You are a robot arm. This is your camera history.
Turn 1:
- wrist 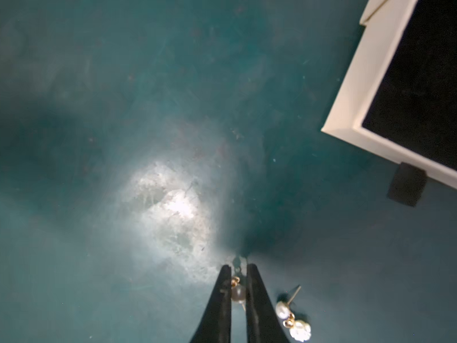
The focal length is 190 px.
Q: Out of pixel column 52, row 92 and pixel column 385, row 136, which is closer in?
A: The closer one is pixel column 385, row 136.
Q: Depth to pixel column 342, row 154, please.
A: Somewhere near 10.4cm.
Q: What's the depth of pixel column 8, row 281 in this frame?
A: I'd estimate 13.3cm.
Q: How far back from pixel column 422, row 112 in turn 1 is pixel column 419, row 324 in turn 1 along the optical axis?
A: Pixel column 419, row 324 in turn 1 is farther by 2.7cm.
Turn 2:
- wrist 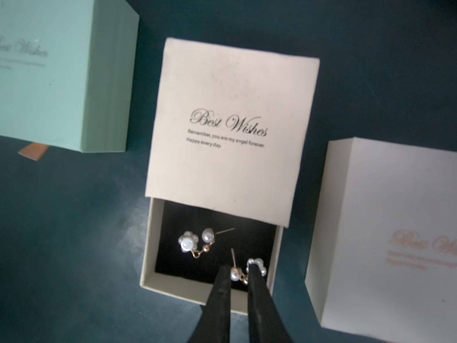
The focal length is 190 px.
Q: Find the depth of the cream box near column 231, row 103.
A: Its depth is about 10.2cm.
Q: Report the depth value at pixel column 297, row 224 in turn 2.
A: 13.8cm from the camera.
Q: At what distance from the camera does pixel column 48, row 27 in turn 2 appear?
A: Roughly 11.2cm.
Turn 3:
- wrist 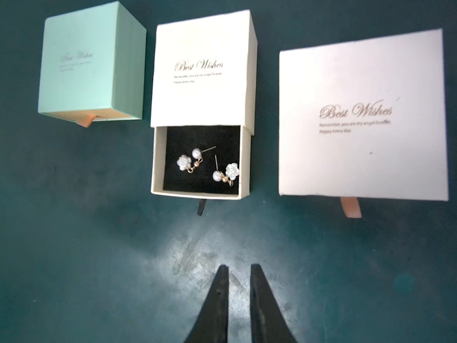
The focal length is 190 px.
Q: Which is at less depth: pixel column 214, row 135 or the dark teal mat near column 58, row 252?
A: Pixel column 214, row 135, I think.
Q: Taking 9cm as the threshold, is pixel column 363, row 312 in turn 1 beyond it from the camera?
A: yes
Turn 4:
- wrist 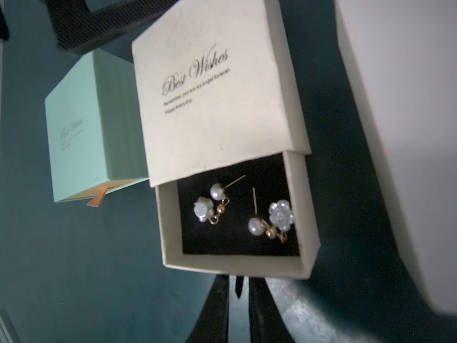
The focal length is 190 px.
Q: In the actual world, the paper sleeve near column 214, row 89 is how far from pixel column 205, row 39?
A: 2.4cm
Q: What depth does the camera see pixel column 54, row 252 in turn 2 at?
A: The camera is 16.4cm from pixel column 54, row 252 in turn 2.
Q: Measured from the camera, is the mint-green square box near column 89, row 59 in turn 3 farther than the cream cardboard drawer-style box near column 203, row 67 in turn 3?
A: yes
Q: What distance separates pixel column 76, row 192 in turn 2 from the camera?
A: 15.9cm or so.
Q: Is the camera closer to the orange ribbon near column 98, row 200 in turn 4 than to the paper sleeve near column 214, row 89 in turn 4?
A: no
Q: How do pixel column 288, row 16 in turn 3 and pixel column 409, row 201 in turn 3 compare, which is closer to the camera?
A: Should be pixel column 409, row 201 in turn 3.
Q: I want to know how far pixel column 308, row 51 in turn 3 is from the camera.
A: Somewhere near 13.1cm.
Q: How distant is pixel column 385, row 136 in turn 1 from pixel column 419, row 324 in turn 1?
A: roughly 11.1cm
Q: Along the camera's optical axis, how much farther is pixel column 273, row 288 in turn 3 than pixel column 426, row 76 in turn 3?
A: Approximately 5.1cm.
